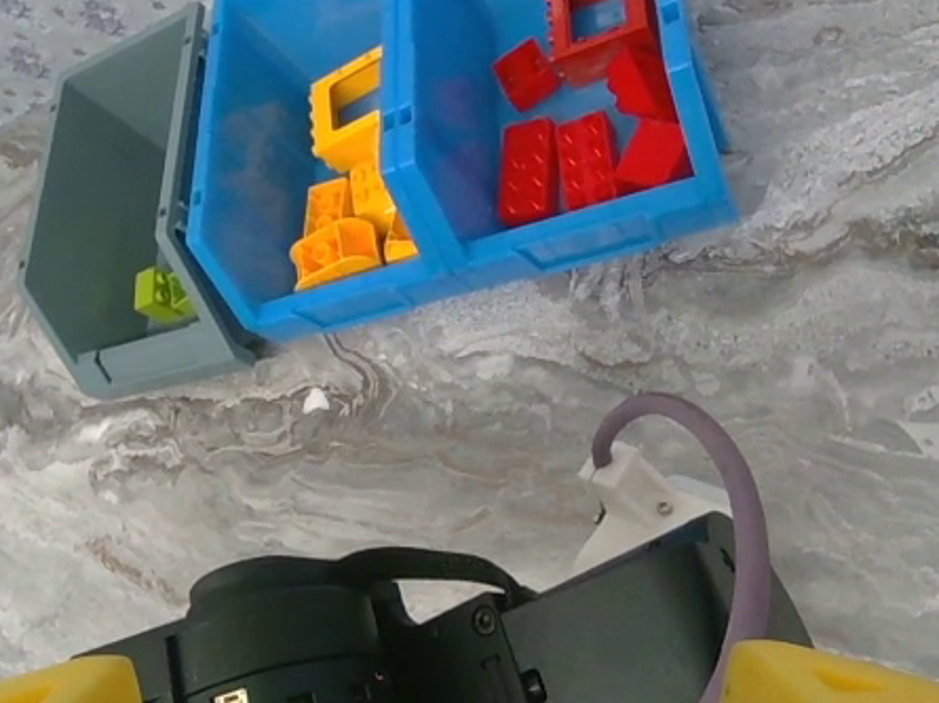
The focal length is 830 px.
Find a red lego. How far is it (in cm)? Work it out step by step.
Position in the image: (528, 195)
Edges: (501, 173), (556, 173)
Apparent span = 556 - 501 = 55 px
True span ~ 3.4 cm
Depth = focal length * true span / apparent span = 830 * 3.4 / 55 = 51.3 cm
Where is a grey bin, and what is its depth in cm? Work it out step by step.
Position in the image: (110, 210)
Edges: (95, 55), (150, 389)
Apparent span = sqrt((150 - 95)**2 + (389 - 55)**2) = 338 px
True span ~ 26.1 cm
Depth = focal length * true span / apparent span = 830 * 26.1 / 338 = 64.1 cm
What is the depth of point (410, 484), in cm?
50.0
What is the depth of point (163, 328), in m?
0.660
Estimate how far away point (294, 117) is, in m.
0.613
